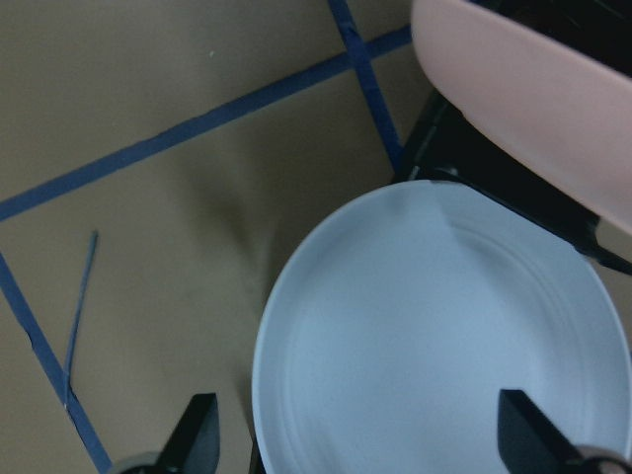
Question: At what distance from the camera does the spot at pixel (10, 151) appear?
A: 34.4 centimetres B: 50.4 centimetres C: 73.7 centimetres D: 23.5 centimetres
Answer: D

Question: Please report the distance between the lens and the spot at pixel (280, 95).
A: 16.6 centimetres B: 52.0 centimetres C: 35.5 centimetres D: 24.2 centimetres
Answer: D

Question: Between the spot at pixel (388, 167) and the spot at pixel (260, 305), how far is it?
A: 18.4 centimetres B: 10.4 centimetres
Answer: B

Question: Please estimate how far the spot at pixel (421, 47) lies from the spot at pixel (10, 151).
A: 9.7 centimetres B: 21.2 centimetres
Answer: B

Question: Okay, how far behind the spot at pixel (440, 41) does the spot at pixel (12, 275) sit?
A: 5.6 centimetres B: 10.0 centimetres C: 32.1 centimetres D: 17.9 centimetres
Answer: B

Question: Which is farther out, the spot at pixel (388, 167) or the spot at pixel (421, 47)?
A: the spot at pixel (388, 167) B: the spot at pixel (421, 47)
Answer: A

